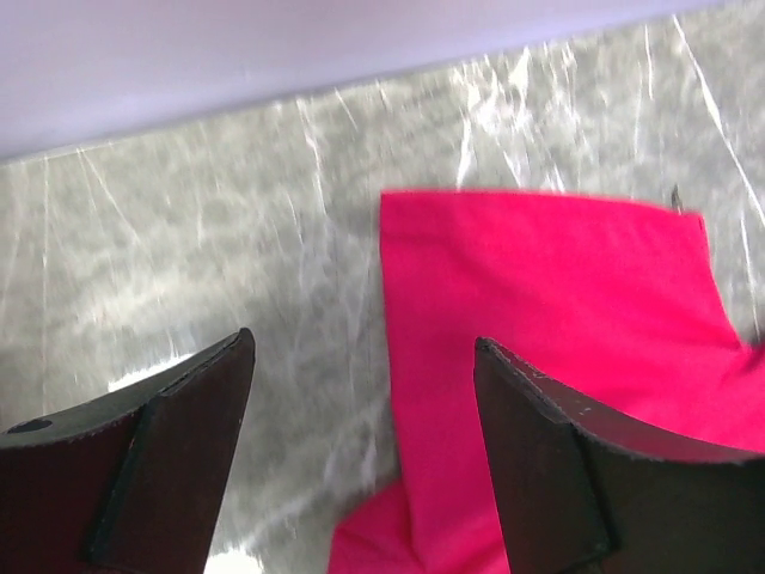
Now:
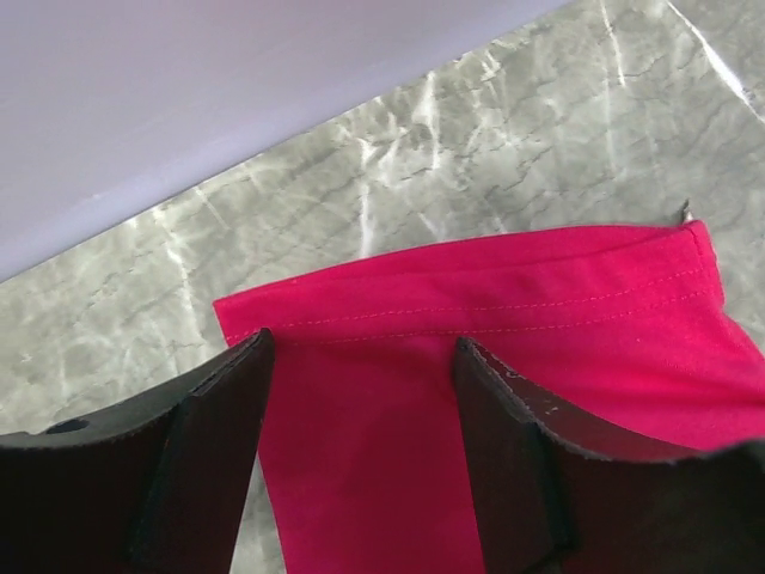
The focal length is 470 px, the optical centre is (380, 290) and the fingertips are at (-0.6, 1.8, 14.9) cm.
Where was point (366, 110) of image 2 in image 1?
[476, 65]
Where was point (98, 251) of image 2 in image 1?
[245, 123]
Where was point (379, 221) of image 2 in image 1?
[475, 152]
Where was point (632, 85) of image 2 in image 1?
[656, 98]
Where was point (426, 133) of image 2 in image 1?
[516, 94]
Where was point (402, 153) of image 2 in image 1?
[498, 105]
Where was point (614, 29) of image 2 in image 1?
[651, 54]
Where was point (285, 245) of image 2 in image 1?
[402, 154]
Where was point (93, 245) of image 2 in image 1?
[241, 117]
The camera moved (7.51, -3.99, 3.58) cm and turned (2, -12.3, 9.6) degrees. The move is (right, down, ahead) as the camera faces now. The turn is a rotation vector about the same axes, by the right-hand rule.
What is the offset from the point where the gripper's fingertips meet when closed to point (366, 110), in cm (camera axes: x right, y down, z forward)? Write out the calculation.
Same point in image 1: (476, 65)
Lens distortion: small
With the camera's turn undone = (476, 65) rotated by (-2, 12.3, -9.6) degrees = (544, 50)
Disparity in x = 544 - 366 = 178 px
Pixels from centre = 544 - 380 = 164 px
Depth = (focal length * move right - pixels from centre * move ahead) / disparity = (470 * 7.51 - 164 * 3.58) / 178 = (3529.7 - 587.12) / 178 = 2942.58 / 178 = 16.5 cm
Right of the camera = (x - centre x) * depth / focal length = (366 - 380) * 16.5 / 470 = -0.5 cm
Down from the camera = (y - centre y) * depth / focal length = (110 - 290) * 16.5 / 470 = -6.3 cm
From the fingertips = (right, down, depth) - fingertips = (-0.5, -6.3, 16.5) - (-0.6, 1.8, 14.9) = (0.1, -8.1, 1.6) cm
Would the fingertips close on that exact spot? no
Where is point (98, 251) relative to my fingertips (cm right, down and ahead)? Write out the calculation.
Same point in image 1: (245, 123)
Lens distortion: small
With the camera's turn undone = (245, 123) rotated by (-2, 12.3, -9.6) degrees = (327, 163)
Disparity in x = 327 - 98 = 229 px
Pixels from centre = 327 - 380 = -53 px
Depth = (focal length * move right - pixels from centre * move ahead) / disparity = (470 * 7.51 - (-53) * 3.58) / 229 = (3529.7 - (-189.74)) / 229 = 3719.44 / 229 = 16.2 cm
Right of the camera ~ -9.9 cm
Down from the camera ~ -1.3 cm
From the fingertips = (right, down, depth) - fingertips = (-9.9, -1.3, 16.2) - (-0.6, 1.8, 14.9) = (-9.3, -3.1, 1.3) cm
Would the fingertips close on that exact spot? no
